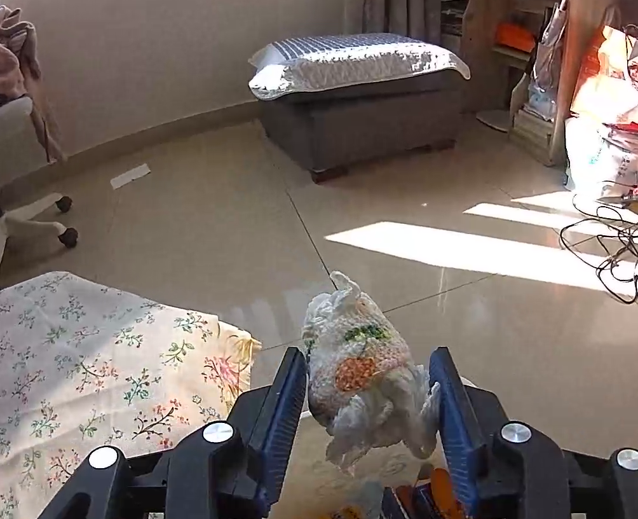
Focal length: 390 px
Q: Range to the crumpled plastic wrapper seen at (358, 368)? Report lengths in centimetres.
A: 10.4cm
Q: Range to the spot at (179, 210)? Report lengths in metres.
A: 1.143m
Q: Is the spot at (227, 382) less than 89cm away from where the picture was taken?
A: Yep
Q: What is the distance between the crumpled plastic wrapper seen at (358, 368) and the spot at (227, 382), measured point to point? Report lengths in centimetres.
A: 32.8cm
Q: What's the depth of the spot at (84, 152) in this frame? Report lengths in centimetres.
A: 156.4cm
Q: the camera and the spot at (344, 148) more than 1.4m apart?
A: Nope
